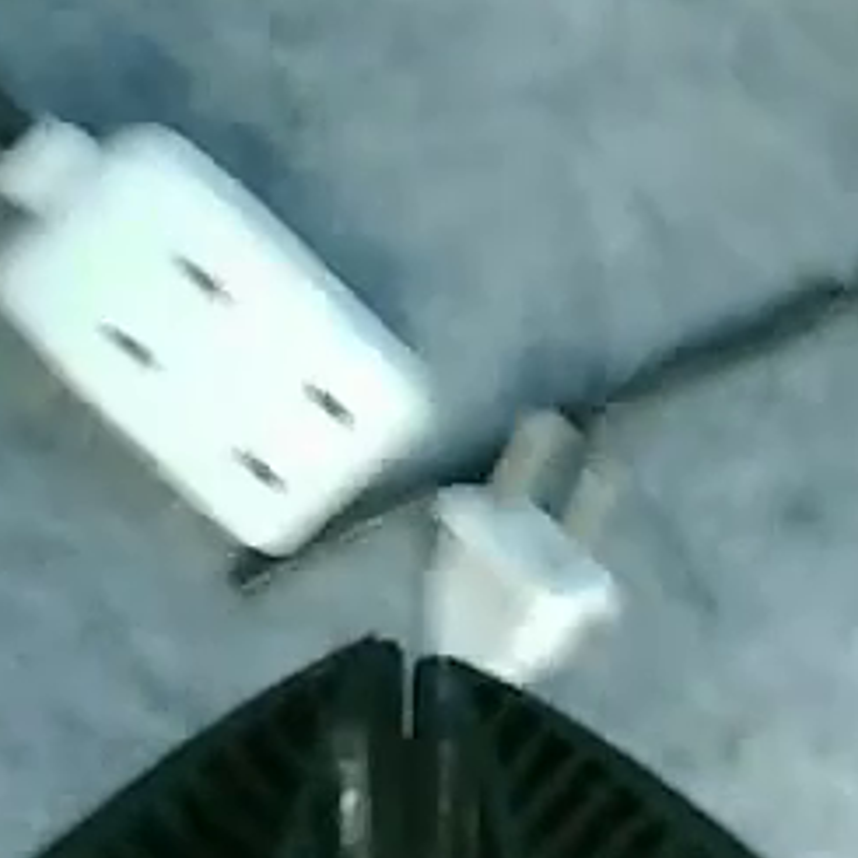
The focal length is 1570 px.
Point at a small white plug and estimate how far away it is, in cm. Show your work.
Position in the image: (520, 593)
Opposite edges: (436, 549), (590, 549)
Span in pixels = 590 - 436 = 154 px
True span ~ 2.1 cm
Depth = focal length * true span / span in pixels = 1570 * 2.1 / 154 = 21.4 cm
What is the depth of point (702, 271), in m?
0.211
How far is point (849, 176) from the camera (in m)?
0.209
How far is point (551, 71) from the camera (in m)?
0.205
